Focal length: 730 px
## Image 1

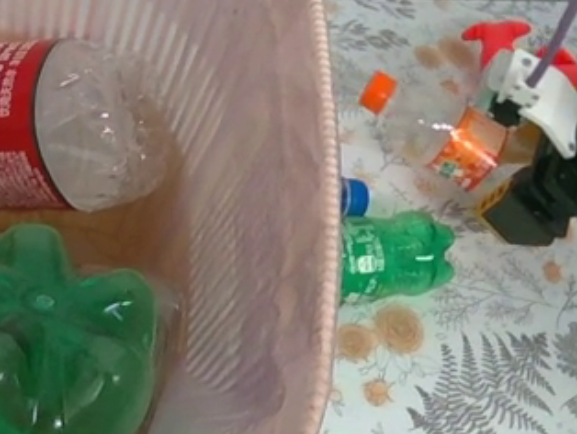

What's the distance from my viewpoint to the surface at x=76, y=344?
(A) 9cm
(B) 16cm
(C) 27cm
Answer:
(B) 16cm
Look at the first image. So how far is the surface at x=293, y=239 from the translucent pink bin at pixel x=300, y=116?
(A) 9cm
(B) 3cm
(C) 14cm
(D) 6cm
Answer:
(B) 3cm
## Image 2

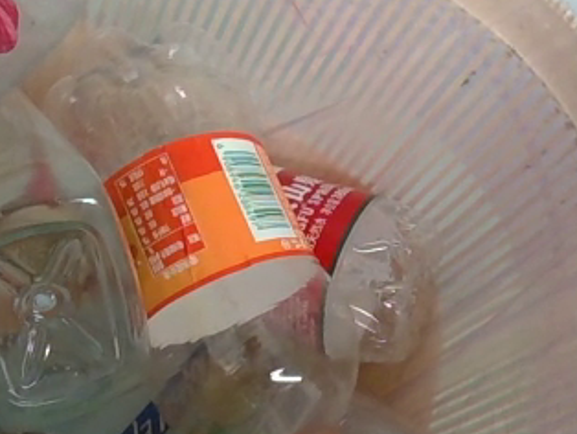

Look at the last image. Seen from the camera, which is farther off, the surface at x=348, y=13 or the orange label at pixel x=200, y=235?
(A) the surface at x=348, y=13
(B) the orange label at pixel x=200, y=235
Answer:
(A) the surface at x=348, y=13
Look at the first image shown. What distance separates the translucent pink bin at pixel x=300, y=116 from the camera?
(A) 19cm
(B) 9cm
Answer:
(A) 19cm
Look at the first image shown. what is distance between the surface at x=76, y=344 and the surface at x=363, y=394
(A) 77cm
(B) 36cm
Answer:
(B) 36cm
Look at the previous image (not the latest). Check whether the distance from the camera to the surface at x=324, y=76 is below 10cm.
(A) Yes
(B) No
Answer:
(B) No
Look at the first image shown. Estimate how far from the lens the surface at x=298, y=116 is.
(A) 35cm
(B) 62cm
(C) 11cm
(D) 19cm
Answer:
(D) 19cm
